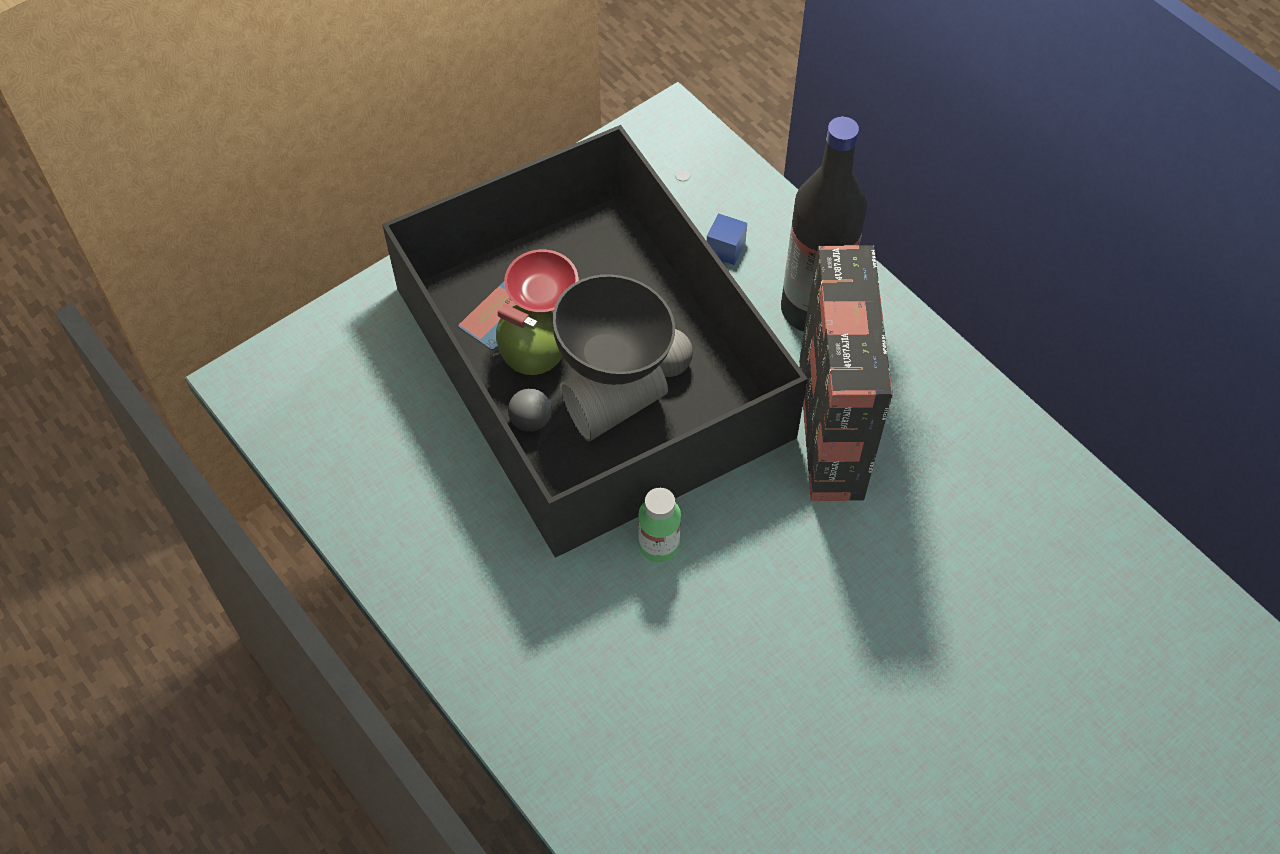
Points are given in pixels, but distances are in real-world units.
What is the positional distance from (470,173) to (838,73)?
1.719ft

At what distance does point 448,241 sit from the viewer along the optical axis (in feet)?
5.67

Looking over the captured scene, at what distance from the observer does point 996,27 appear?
173.7 centimetres

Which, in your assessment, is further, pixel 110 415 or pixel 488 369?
pixel 110 415

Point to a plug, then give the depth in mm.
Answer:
[516,317], 1618 mm

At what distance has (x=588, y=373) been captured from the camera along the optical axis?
1.55 meters

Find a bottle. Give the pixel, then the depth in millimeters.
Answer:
(823,217), 1557 millimeters

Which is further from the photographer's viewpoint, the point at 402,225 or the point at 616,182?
the point at 616,182

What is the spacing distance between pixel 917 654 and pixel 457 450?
537mm

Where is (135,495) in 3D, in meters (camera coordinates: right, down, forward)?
(-0.784, 0.106, 2.333)

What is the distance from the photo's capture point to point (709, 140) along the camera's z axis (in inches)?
73.83

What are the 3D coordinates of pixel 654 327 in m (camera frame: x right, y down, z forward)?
(0.016, -0.107, 1.621)

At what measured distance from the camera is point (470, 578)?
156.3 centimetres

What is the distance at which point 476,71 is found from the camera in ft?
6.38

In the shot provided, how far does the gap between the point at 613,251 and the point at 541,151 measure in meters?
0.44

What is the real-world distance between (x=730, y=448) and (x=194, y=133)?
0.71 metres

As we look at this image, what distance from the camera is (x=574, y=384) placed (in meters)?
1.60

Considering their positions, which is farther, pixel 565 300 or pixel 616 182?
pixel 616 182

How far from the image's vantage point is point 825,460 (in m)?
1.53
